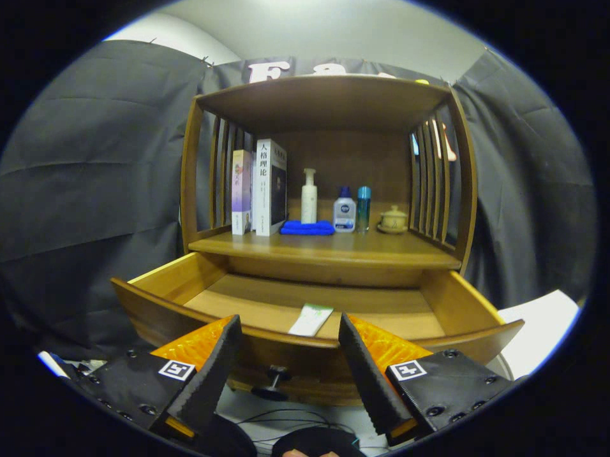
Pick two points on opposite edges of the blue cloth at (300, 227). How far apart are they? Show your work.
True span ≈ 12.9 cm
Edge pixels: (281, 227), (333, 227)
Span in pixels = 333 - 281 = 52 px
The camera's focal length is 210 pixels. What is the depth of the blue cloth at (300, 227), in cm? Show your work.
Depth = focal length * true span / span in pixels = 210 * 12.9 / 52 = 52.1 cm
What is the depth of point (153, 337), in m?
0.23
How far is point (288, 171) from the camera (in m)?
0.66
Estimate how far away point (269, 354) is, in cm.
16.2
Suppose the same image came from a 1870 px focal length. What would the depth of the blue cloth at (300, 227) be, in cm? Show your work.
Depth = focal length * true span / span in pixels = 1870 * 12.9 / 52 = 463.9 cm
